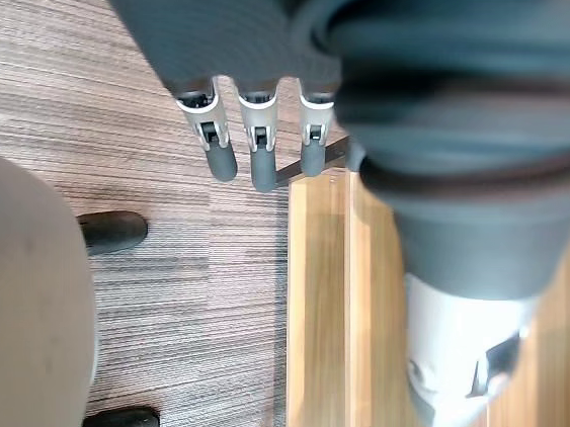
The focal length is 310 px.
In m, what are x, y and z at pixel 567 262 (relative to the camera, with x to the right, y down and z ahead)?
(0.247, 0.043, 0.267)

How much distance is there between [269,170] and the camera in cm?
17.4

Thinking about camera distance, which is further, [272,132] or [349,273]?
[349,273]

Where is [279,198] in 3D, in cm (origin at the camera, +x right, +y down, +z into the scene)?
(-1.1, -3.0, 63.4)

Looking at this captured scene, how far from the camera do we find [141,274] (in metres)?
0.507

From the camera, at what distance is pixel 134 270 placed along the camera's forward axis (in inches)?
19.78

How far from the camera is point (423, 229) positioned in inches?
2.67

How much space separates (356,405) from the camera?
0.361 metres

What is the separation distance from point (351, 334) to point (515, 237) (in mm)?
342

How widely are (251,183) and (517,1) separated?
1.894 feet

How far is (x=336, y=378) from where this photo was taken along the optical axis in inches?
21.25

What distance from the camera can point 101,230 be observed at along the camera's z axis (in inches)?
17.16

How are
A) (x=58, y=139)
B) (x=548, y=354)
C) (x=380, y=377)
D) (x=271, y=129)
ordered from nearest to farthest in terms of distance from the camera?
(x=271, y=129) < (x=548, y=354) < (x=380, y=377) < (x=58, y=139)

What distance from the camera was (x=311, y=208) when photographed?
54.9 cm

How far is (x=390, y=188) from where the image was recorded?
0.069 m

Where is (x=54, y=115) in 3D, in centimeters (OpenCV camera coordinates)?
(-35.5, -15.0, 46.7)

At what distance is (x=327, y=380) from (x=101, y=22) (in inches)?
28.33

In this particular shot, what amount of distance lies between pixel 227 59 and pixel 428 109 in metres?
0.046

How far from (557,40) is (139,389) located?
0.622 meters

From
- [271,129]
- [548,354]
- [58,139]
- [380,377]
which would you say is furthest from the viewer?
[58,139]

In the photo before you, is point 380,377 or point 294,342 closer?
point 380,377

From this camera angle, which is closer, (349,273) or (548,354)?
(548,354)

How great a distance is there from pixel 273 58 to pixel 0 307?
162mm
